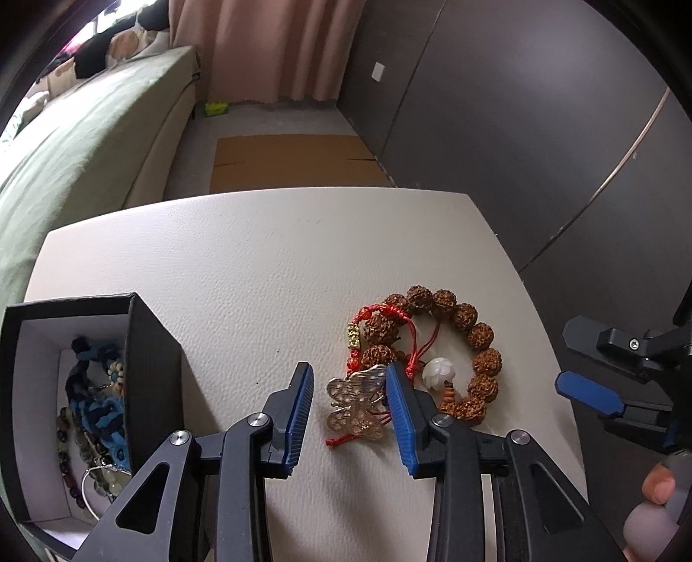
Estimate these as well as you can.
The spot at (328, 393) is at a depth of 5in.
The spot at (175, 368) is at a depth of 4in.
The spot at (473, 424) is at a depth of 5in.
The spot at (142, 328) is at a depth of 3in.
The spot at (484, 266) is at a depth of 8in.
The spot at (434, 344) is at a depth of 6in.
